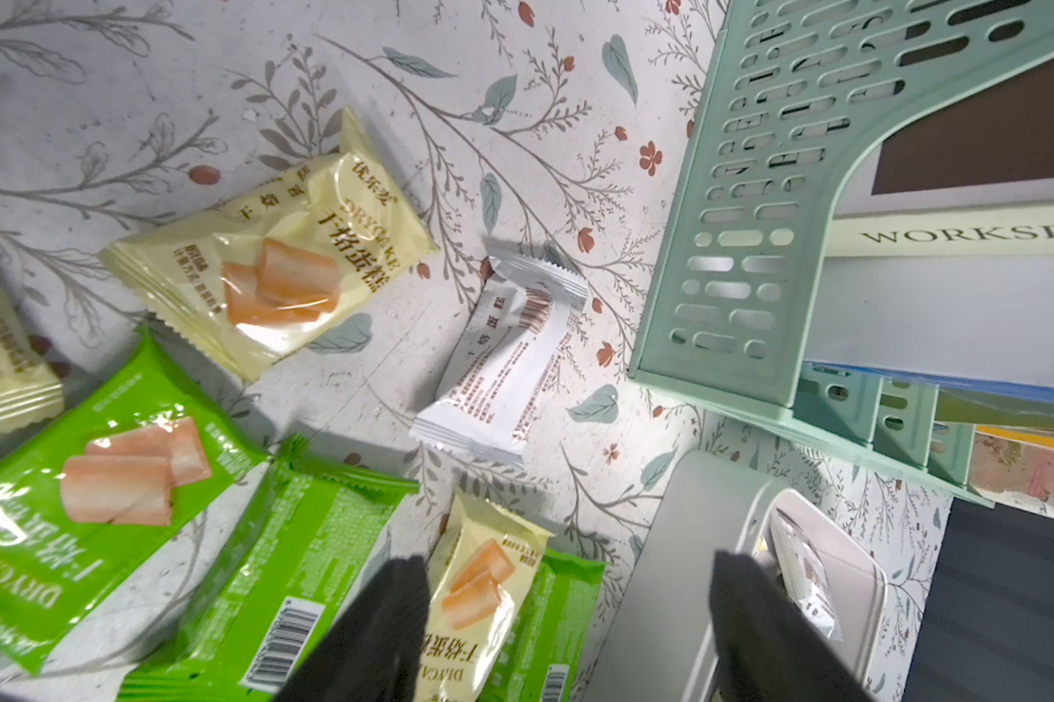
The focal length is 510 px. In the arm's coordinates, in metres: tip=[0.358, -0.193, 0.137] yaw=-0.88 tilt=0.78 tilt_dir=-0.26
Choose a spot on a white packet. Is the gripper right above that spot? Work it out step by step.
White packet: pixel (479, 417)
Spot straight below the gripper: (354, 425)
Offset right in the picture ≈ 0.042 m
Offset up in the picture ≈ -0.001 m
Picture right, in the arm's axes = (cos(yaw), sin(yaw)) = (cos(-0.88), sin(-0.88)) = (0.637, -0.771)
Picture up, in the arm's axes = (-sin(yaw), cos(yaw)) = (0.771, 0.637)
Move = offset right × picture right + offset up × picture up = 0.042 × (0.637, -0.771) + (-0.001) × (0.771, 0.637) = (0.026, -0.033) m
New position = tip + move = (0.358, -0.193) + (0.026, -0.033) = (0.384, -0.226) m
Length of the move = √(0.026² + (-0.033)²) = 0.042 m
Lined up (within 0.02 m)? 0.042 ≥ 0.02, so no
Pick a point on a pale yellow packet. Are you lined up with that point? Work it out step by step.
Pale yellow packet: pixel (489, 550)
Spot straight below the gripper: (354, 425)
Offset right in the picture ≈ 0.046 m
Offset up in the picture ≈ -0.052 m
Picture right, in the arm's axes = (cos(yaw), sin(yaw)) = (cos(-0.88), sin(-0.88)) = (0.637, -0.771)
Picture up, in the arm's axes = (-sin(yaw), cos(yaw)) = (0.771, 0.637)
Move = offset right × picture right + offset up × picture up = 0.046 × (0.637, -0.771) + (-0.052) × (0.771, 0.637) = (-0.011, -0.069) m
New position = tip + move = (0.358, -0.193) + (-0.011, -0.069) = (0.347, -0.262) m
Length of the move = √((-0.011)² + (-0.069)²) = 0.070 m
Lined up (within 0.02 m)? 0.070 ≥ 0.02, so no
